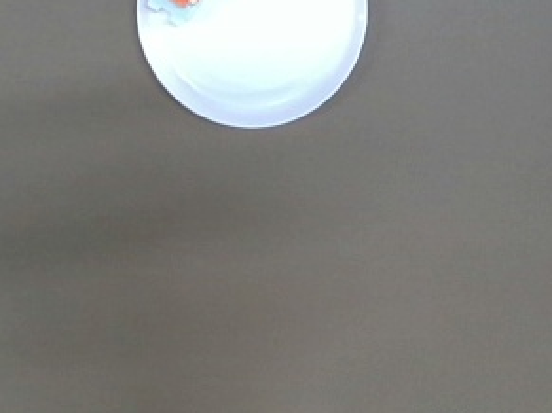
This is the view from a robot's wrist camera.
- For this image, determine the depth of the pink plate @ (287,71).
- That's 60.5cm.
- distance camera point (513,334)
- It's roughly 68.0cm from the lens.
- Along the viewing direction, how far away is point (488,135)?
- Approximately 62.7cm.
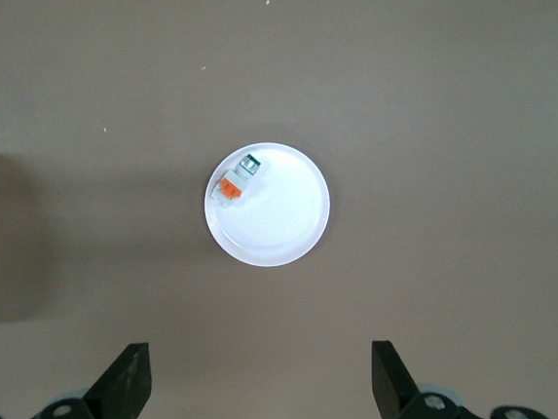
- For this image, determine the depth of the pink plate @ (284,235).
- That's 57.9cm.
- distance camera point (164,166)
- It's roughly 55.9cm from the lens.
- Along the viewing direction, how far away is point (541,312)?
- Approximately 62.1cm.
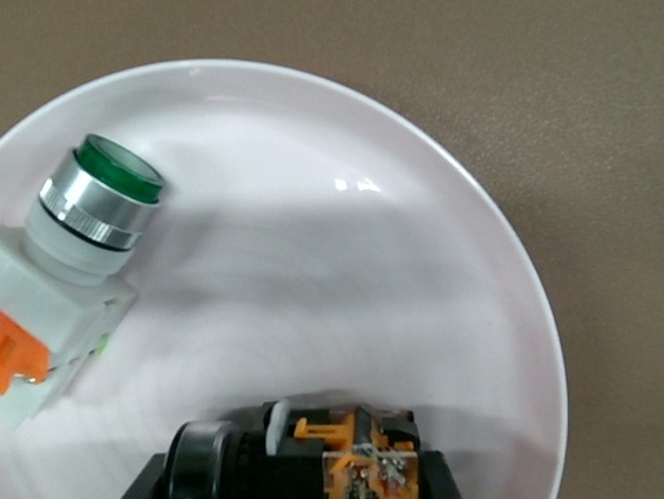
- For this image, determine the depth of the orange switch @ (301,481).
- That's 12.9cm.
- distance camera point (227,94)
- It's roughly 14.1cm from the lens.
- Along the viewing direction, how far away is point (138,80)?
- Approximately 13.7cm.
